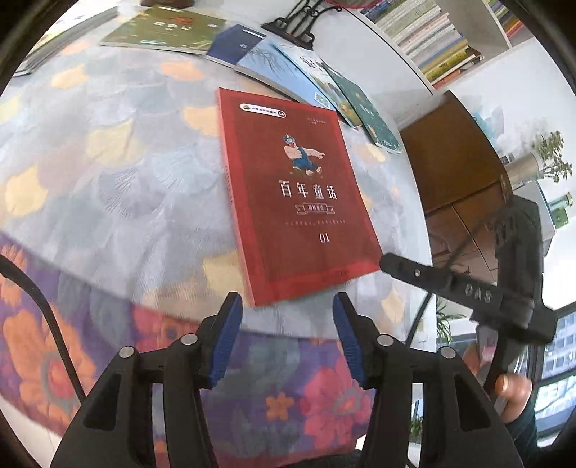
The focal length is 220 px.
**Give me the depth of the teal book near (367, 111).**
approx. 394 mm

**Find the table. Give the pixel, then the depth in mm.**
(107, 172), 113 mm

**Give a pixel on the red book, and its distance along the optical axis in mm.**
(295, 194), 197 mm

